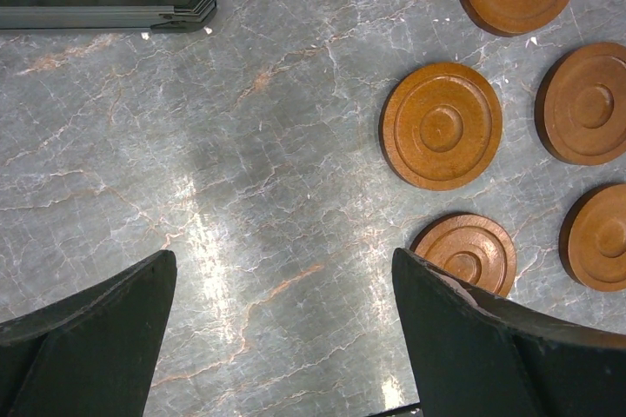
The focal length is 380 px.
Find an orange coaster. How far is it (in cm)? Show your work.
Location: (441, 119)
Opposite edges: (441, 63), (441, 189)
Size in the image = 189 - 63 = 126 px
Physical size ≈ 10.7 cm
Distance = focal length × physical size / size in the image = 380 × 10.7 / 126 = 32.3 cm
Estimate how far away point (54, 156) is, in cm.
29.6
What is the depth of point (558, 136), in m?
0.340
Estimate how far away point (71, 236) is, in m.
0.308
